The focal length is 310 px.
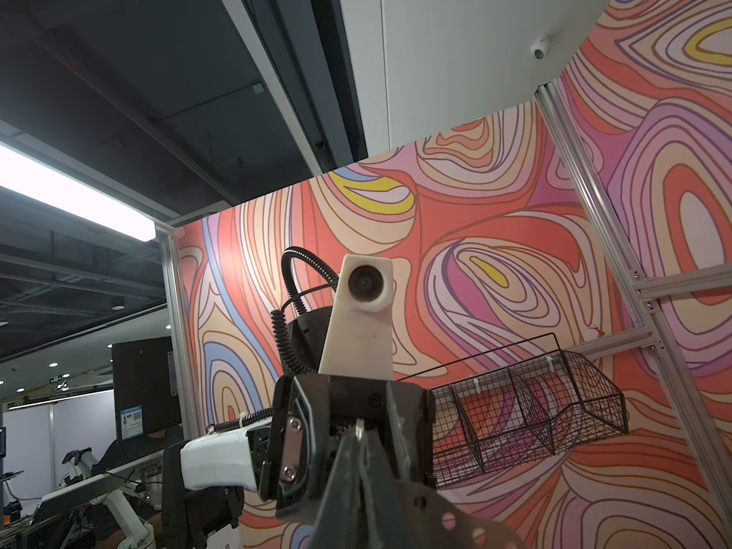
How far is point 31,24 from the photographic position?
1.437 m

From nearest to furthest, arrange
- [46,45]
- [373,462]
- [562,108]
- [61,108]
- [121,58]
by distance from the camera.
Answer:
[373,462] < [562,108] < [46,45] < [121,58] < [61,108]

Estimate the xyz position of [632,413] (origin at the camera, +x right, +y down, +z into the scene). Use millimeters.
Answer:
(544, 265, 641)

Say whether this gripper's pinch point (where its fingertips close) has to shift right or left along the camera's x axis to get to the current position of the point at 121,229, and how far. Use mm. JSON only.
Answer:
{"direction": "left", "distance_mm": 527}

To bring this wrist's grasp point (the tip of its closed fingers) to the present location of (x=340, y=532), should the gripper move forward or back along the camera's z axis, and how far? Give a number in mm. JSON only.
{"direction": "back", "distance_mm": 36}

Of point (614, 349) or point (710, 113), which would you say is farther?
point (614, 349)

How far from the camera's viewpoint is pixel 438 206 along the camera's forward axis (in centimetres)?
76.4

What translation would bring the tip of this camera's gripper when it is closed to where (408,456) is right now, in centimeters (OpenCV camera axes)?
(2.0, 2.5, 4.2)

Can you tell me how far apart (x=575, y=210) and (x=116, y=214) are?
3.331ft

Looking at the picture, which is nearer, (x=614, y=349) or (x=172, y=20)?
(x=614, y=349)

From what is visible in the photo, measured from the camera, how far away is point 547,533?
623 mm

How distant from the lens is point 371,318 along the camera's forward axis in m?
0.208

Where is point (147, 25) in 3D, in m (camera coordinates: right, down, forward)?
(-1.342, -1.421, 1.844)

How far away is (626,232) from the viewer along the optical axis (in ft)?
2.190

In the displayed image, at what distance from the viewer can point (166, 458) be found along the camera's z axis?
0.401 meters

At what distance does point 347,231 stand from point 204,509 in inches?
22.30

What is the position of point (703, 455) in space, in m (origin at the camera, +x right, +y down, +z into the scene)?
(0.643, 0.321, 0.602)

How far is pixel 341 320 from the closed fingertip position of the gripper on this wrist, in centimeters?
11.2

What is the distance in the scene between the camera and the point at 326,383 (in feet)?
0.569

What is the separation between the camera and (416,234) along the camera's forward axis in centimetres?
75.6

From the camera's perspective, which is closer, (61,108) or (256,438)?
(256,438)

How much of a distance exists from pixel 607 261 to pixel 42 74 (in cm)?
312.4

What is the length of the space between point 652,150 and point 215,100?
9.134 ft

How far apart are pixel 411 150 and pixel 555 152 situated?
0.345 m

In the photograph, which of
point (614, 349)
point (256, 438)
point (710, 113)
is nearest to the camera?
point (256, 438)

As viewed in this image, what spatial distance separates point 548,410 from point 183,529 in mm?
661

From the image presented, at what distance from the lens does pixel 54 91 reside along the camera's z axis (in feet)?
6.632
